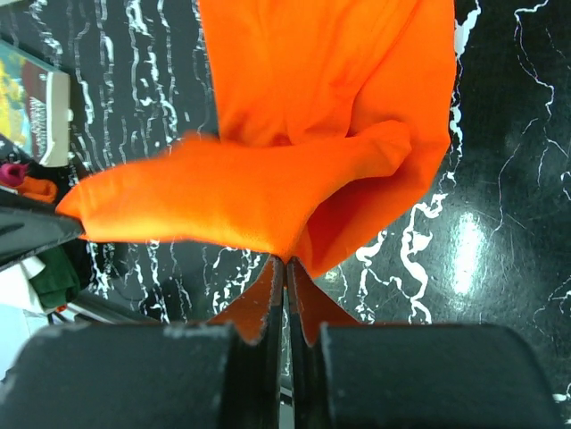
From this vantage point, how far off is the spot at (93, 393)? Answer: Approx. 3.0 cm
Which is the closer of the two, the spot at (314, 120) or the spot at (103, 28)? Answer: The spot at (314, 120)
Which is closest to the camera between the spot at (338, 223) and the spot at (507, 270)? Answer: The spot at (338, 223)
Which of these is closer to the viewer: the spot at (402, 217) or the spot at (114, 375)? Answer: The spot at (114, 375)
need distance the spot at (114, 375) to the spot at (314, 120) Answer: Approx. 27.0 cm
